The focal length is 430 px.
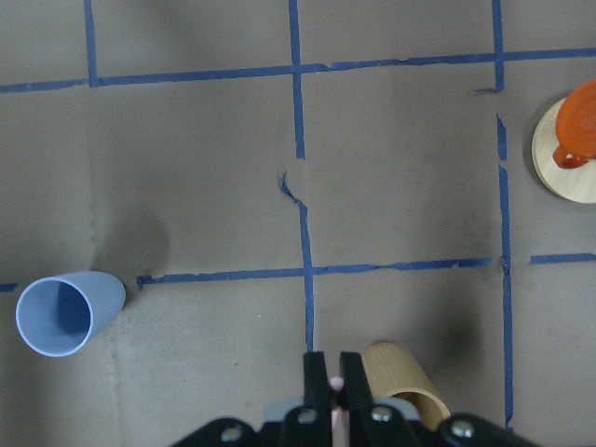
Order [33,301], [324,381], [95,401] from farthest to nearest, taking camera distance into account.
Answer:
[95,401], [33,301], [324,381]

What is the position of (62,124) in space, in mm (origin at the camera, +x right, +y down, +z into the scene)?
(-287, -115, 512)

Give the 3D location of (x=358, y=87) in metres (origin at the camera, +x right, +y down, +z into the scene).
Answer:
(0.065, -0.156, 0.503)

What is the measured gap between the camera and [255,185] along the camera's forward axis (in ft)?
1.680

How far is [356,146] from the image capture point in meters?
0.507

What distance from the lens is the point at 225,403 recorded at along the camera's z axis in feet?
1.738

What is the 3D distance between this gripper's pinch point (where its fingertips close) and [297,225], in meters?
0.359

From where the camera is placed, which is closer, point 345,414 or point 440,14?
point 345,414

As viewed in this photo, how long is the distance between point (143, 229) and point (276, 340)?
209mm

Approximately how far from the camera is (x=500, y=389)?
52.2 centimetres

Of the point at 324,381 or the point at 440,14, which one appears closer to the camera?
the point at 324,381

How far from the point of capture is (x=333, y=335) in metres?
0.522

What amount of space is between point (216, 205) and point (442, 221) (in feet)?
0.885

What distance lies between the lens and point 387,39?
0.499 metres

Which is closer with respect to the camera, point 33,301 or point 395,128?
point 33,301

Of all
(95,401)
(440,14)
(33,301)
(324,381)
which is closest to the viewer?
(324,381)

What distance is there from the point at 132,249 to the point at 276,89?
0.257 m

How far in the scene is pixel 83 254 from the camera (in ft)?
1.713

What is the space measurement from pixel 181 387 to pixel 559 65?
23.30 inches

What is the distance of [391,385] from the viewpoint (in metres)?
0.406

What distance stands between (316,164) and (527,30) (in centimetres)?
28.9

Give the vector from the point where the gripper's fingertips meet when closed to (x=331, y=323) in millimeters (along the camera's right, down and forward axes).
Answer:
(24, 65, 361)

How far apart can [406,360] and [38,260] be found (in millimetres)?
451

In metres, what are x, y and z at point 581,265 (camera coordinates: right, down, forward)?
(0.331, 0.054, 0.510)

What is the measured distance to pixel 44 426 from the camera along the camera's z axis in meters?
0.537

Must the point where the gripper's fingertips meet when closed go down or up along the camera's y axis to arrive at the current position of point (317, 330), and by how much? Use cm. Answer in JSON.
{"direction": "down", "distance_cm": 7.3}

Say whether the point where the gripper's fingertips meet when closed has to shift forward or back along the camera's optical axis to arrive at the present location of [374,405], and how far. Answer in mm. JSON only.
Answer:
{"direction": "back", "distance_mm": 42}
